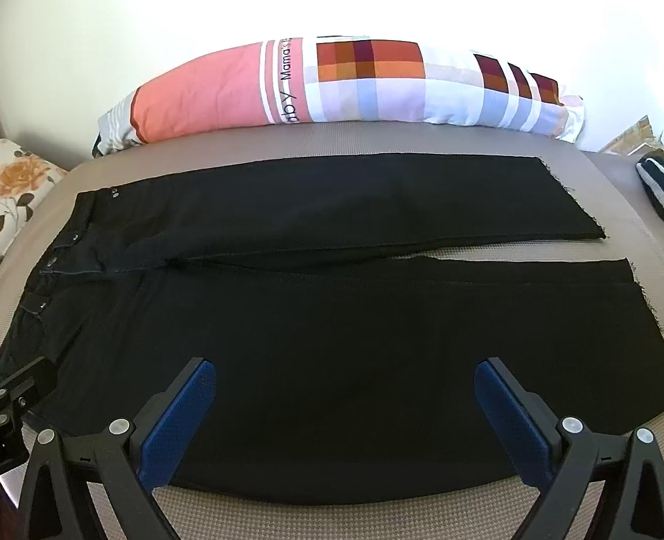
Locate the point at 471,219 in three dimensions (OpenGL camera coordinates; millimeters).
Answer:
(150, 55, -306)

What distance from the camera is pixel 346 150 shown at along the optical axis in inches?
16.76

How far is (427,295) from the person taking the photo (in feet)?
0.808

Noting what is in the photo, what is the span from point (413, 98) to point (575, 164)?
1.077 ft

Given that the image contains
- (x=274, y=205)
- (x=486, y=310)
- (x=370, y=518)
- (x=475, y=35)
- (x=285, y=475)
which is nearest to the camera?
(x=370, y=518)

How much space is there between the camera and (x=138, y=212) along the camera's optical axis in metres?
0.349

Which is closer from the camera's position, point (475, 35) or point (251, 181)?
point (251, 181)

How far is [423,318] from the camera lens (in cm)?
23.2

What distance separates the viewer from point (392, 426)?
178mm

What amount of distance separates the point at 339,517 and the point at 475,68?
0.598 metres

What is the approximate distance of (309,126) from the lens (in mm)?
490

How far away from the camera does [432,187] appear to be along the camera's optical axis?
0.345m

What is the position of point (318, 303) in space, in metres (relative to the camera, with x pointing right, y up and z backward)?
(-0.011, -0.027, -0.247)

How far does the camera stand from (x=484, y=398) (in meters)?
0.094

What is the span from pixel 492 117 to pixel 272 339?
51.9cm

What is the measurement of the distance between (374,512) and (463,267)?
0.704ft

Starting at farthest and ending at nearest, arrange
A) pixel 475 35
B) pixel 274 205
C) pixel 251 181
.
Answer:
pixel 475 35 > pixel 251 181 > pixel 274 205

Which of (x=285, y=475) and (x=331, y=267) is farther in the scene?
(x=331, y=267)

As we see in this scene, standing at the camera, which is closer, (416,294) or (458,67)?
(416,294)

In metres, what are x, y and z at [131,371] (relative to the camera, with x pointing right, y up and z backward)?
(-0.168, -0.084, -0.208)

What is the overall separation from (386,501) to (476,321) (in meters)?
0.152

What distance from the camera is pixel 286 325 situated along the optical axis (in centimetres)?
23.6

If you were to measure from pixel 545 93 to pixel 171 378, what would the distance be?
27.84 inches
